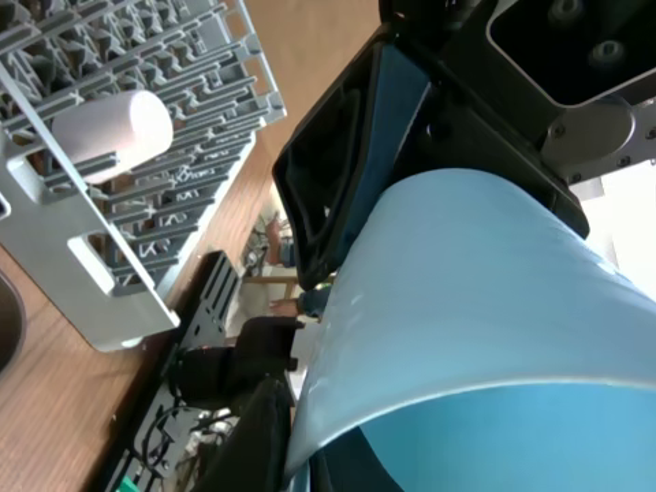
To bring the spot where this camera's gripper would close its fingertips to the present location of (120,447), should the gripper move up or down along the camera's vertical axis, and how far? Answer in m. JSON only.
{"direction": "down", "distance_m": 0.155}

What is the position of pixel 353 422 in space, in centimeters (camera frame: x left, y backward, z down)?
(-0.3, -6.3, 2.5)

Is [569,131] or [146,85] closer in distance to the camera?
[569,131]

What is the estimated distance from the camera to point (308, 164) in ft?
0.489

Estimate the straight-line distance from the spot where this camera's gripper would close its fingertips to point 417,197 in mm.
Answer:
60

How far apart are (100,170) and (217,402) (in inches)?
9.78

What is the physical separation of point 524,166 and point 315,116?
0.072 meters

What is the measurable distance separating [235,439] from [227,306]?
0.557 m

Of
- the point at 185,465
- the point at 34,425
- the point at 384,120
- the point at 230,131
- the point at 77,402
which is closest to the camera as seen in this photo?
the point at 384,120

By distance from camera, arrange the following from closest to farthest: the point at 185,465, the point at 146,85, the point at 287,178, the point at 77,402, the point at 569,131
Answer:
the point at 287,178
the point at 569,131
the point at 77,402
the point at 185,465
the point at 146,85

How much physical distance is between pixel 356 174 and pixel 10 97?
0.274 metres

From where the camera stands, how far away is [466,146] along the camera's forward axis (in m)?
0.152

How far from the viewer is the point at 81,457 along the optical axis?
1.205 ft

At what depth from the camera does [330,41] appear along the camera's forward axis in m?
0.767

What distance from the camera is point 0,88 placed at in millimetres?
258

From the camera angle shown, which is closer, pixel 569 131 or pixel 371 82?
pixel 371 82

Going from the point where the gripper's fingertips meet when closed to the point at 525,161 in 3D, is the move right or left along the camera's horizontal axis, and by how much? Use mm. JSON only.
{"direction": "right", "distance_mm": 75}

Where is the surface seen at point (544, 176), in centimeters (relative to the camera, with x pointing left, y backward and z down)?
(-7.3, -15.7, -2.3)

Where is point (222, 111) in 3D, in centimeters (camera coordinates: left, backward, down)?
(14.8, -60.6, -18.7)

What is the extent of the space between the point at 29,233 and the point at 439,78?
1.056 feet

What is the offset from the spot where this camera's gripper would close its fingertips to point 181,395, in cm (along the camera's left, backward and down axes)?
(14.7, -36.3, 12.5)

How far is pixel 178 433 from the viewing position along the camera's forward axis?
457 mm

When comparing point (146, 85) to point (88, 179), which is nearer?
point (88, 179)

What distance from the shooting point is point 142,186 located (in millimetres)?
436

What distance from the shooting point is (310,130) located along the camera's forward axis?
0.147 metres

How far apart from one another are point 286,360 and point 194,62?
46.1 cm

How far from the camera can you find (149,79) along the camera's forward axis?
0.529 meters
